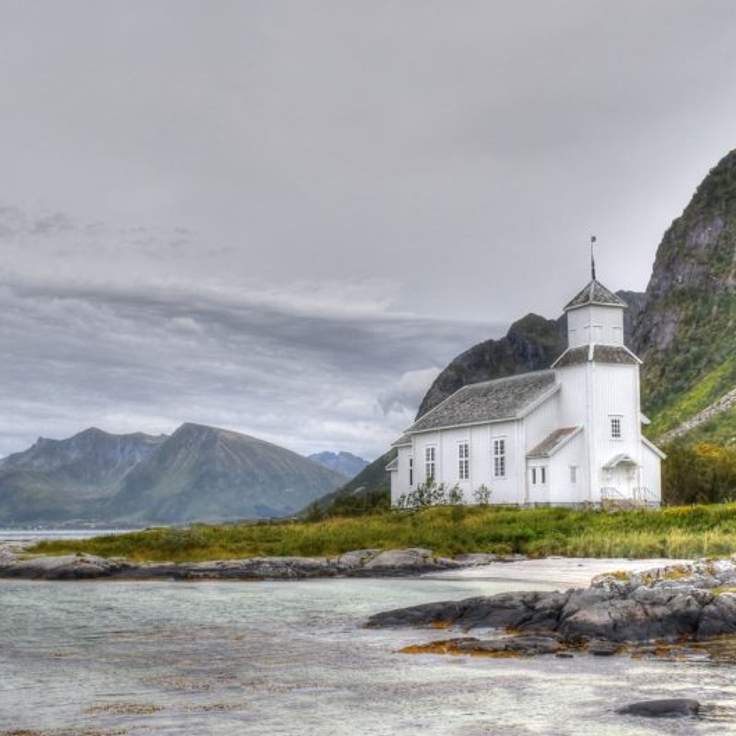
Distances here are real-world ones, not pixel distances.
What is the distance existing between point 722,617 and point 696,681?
6345 millimetres

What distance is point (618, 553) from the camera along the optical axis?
41.2 metres

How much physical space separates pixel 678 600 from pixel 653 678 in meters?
6.60

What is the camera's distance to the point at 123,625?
27155mm

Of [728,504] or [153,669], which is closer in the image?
[153,669]

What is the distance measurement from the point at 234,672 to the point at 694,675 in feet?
26.3

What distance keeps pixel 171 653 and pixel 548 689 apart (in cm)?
879

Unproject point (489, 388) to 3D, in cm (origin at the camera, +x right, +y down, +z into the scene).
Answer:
(810, 143, 6766)

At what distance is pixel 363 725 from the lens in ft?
42.7

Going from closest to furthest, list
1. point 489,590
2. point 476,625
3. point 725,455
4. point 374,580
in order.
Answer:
point 476,625 < point 489,590 < point 374,580 < point 725,455

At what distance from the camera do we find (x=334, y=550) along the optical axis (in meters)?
52.3

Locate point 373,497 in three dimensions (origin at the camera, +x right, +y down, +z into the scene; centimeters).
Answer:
(42, 934, 7288)

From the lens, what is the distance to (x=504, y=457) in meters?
60.6

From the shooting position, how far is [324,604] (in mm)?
31786

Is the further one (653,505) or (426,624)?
(653,505)

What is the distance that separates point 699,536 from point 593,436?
17385 mm

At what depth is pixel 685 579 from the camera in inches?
1078

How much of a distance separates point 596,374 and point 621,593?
3463 centimetres

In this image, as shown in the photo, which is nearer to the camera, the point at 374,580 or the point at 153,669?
the point at 153,669

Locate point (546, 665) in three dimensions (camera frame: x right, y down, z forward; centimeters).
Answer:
(325, 544, 1831)

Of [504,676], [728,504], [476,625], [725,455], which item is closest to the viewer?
[504,676]

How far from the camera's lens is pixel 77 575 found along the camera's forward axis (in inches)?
1918

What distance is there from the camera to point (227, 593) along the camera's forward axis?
3769 centimetres
